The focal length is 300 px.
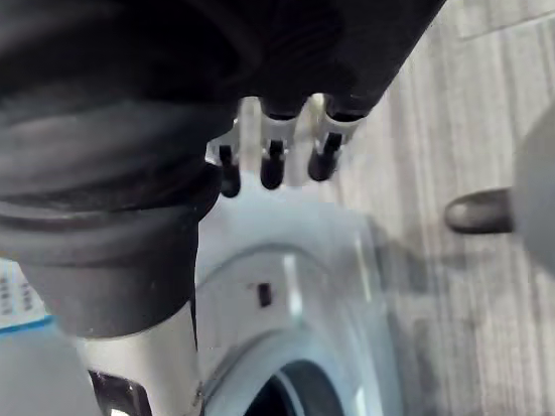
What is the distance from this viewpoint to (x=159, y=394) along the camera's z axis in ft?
0.256

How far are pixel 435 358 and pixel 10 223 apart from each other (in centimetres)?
63.8

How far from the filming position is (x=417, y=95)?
0.566m

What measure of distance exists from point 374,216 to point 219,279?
1.431 ft

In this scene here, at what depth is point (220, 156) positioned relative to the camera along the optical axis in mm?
145

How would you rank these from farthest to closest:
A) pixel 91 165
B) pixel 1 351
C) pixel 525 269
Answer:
pixel 525 269 → pixel 1 351 → pixel 91 165

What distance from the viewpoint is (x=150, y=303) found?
66mm

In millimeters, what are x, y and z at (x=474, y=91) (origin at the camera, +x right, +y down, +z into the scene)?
(329, -195, 530)

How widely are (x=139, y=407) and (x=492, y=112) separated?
622 millimetres

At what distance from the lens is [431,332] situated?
1.783 feet

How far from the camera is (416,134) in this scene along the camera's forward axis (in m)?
0.564

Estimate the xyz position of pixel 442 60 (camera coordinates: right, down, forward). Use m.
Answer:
(0.287, -0.256, 0.551)

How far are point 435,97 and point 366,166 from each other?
16.3cm

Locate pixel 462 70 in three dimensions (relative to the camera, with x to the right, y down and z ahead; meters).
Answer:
(0.314, -0.234, 0.538)

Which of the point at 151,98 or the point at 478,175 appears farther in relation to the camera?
the point at 478,175

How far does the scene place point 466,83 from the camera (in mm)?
535

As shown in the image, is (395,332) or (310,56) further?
(395,332)

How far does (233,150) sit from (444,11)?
60.1 cm

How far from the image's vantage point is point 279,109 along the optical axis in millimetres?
94

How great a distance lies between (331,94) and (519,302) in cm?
57.4

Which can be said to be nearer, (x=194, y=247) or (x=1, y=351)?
(x=194, y=247)

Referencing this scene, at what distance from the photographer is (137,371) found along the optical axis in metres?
0.073

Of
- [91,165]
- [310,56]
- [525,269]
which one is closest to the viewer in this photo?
[91,165]
